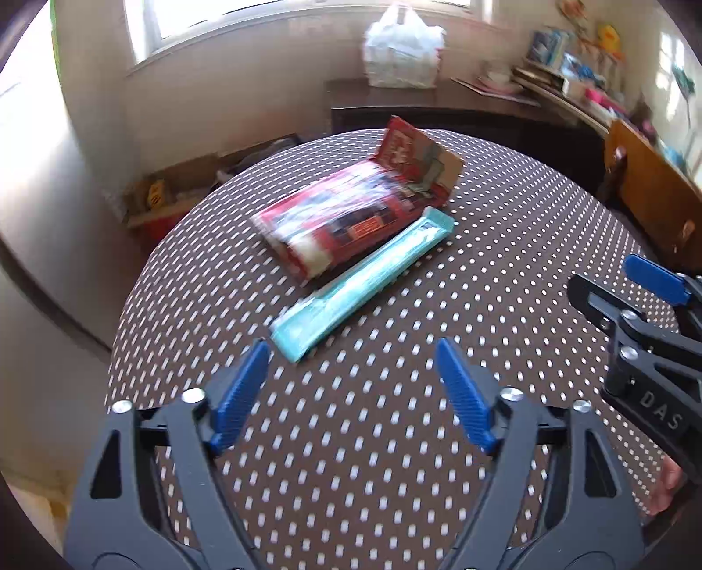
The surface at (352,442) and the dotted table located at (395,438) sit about two centimetres from each other.
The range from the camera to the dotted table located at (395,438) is twelve centimetres.
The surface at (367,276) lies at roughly eighteen centimetres from the camera.
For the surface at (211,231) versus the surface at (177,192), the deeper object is the surface at (177,192).
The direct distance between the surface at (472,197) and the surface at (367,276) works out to fourteen centimetres.
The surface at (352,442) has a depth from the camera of twelve centimetres.
